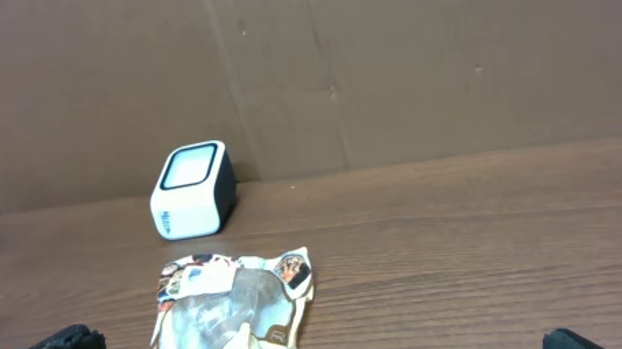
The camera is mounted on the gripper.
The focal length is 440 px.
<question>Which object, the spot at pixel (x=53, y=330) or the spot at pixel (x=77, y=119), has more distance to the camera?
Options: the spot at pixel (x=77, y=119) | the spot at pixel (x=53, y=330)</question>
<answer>the spot at pixel (x=77, y=119)</answer>
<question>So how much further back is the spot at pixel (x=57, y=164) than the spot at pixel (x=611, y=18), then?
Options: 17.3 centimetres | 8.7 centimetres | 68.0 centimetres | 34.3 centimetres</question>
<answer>34.3 centimetres</answer>
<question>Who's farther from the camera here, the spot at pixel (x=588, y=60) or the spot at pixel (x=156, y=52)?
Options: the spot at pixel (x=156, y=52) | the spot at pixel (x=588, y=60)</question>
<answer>the spot at pixel (x=156, y=52)</answer>
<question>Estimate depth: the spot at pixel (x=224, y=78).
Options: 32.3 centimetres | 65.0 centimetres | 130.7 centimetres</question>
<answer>65.0 centimetres</answer>
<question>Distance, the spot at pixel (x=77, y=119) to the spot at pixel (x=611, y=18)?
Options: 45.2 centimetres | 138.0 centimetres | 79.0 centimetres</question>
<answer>79.0 centimetres</answer>
